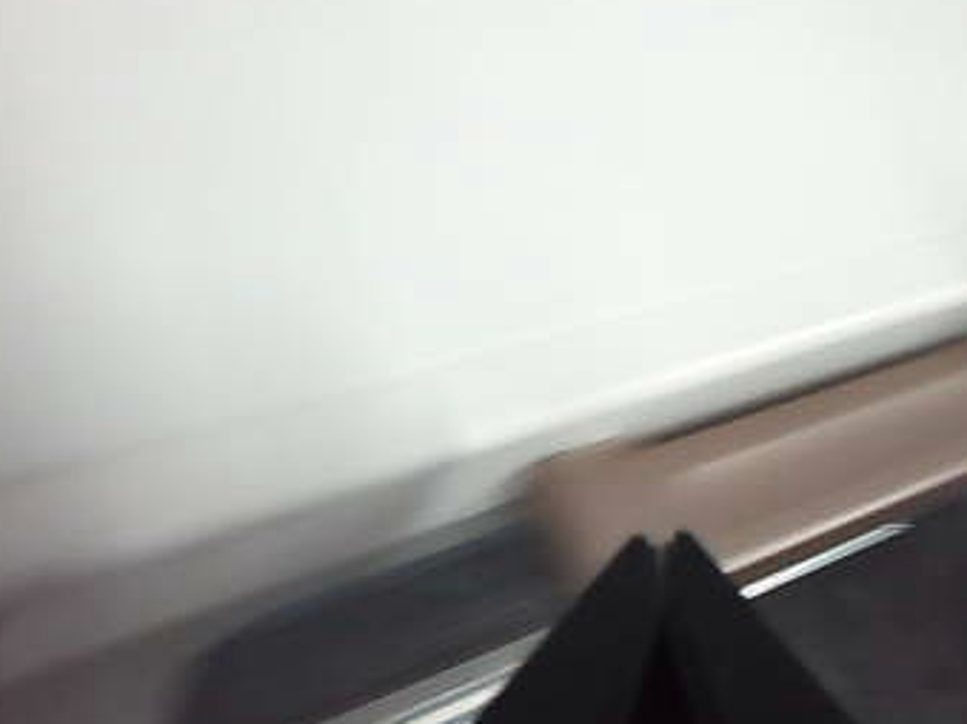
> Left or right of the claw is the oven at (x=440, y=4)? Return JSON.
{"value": "left"}
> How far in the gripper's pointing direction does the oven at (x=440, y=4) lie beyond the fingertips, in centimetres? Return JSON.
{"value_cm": 11.7}
